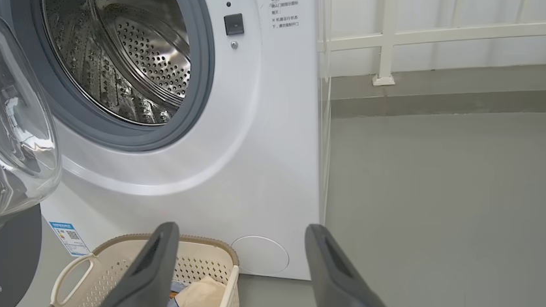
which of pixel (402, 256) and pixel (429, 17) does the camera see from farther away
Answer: pixel (429, 17)
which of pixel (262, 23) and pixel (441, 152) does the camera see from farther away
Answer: pixel (441, 152)
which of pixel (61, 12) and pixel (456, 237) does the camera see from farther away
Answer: pixel (456, 237)
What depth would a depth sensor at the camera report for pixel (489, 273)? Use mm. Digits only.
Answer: 568
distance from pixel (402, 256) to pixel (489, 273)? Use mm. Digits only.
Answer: 135
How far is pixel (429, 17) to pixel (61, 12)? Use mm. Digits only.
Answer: 1047
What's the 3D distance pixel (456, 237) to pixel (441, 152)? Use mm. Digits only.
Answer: 322
